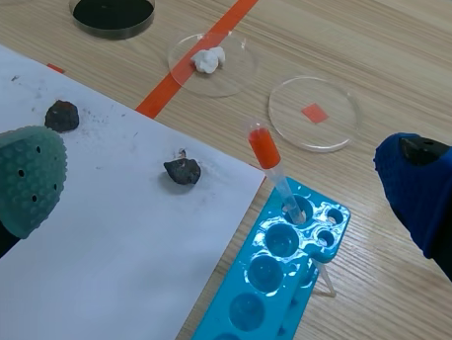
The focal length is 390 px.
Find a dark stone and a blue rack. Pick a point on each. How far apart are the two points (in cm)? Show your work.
Dark stone: pixel (61, 116), depth ≈ 31.9 cm
Blue rack: pixel (244, 335), depth ≈ 21.2 cm
Offset across the image ≈ 20.1 cm
Depth offset = 31.9 - 21.2 = 10.7 cm
Total distance = sqrt(offset across the image^2 + depth offset^2) = sqrt(20.1^2 + 10.7^2) = 22.8 cm
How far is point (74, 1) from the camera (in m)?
0.422
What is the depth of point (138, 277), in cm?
26.8
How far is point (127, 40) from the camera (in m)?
0.401
